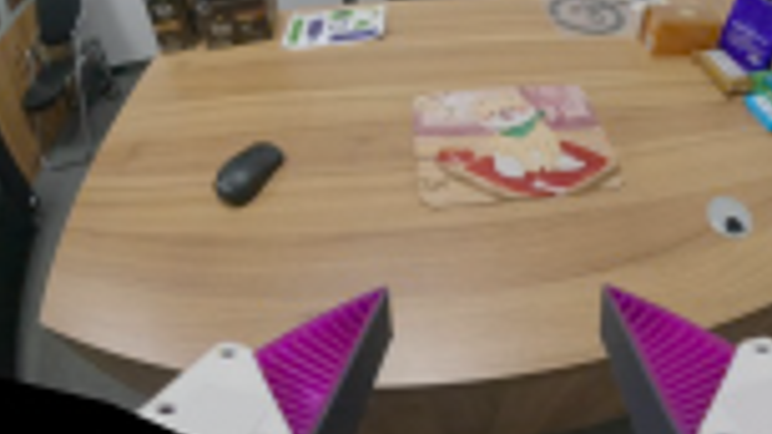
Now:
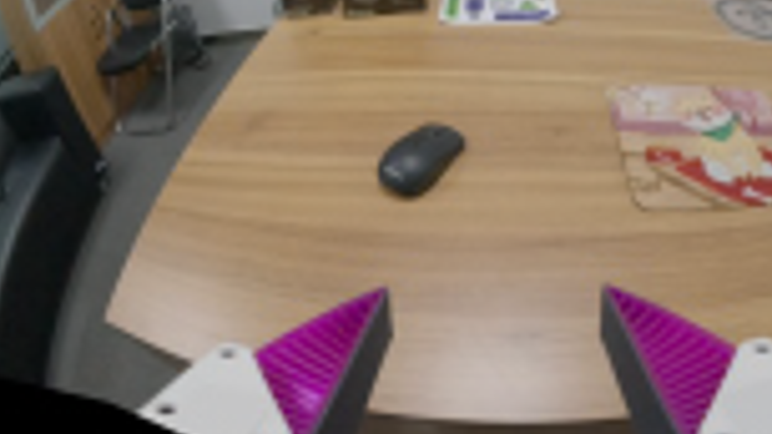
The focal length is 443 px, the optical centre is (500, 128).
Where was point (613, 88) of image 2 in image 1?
[421, 96]
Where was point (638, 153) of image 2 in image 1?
[430, 156]
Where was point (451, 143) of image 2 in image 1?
[271, 158]
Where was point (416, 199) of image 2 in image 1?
[243, 207]
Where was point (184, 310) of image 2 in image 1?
[89, 308]
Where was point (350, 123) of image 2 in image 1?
[201, 147]
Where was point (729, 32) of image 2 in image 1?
[556, 31]
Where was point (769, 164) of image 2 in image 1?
[568, 156]
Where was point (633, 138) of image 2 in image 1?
[428, 142]
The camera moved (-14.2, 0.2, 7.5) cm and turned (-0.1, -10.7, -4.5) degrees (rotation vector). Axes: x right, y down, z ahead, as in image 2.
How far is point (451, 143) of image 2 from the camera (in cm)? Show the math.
In image 1: (271, 158)
Lens distortion: too large to triangulate
Estimated depth ≈ 48.0 cm
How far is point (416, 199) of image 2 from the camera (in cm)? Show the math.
In image 1: (243, 207)
Lens distortion: too large to triangulate
Estimated depth ≈ 44.3 cm
